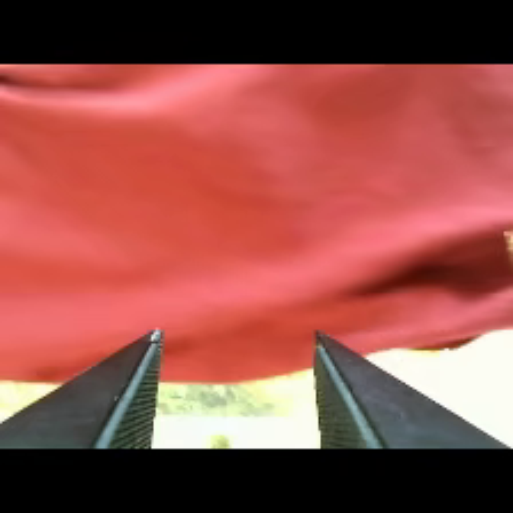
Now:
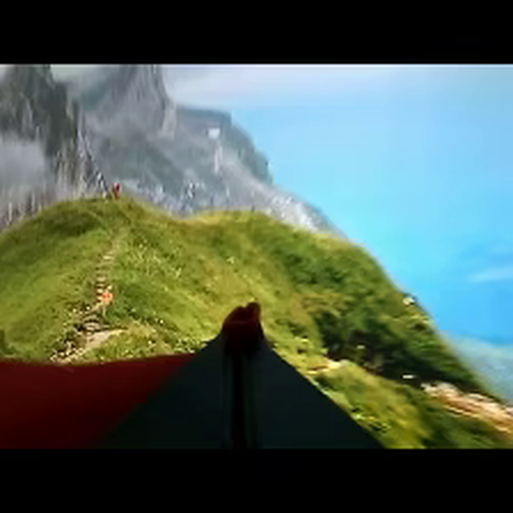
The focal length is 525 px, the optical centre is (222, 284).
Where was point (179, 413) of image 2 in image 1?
on the gripper
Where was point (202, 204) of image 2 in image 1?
out of view
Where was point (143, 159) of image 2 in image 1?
out of view
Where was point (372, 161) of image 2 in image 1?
out of view
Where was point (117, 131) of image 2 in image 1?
out of view
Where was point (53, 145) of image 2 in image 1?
out of view
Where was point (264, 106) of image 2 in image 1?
out of view
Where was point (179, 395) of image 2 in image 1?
on the gripper
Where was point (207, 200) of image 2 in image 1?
out of view
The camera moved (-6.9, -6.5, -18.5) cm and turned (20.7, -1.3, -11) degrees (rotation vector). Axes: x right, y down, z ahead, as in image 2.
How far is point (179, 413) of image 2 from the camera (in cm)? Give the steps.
Same point in image 1: it moves with the camera, so can't triangulate
Depth by eye: about 10.9 cm
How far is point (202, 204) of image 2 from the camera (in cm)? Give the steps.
Same point in image 1: out of view, so can't triangulate
Depth by eye: about 62.8 cm
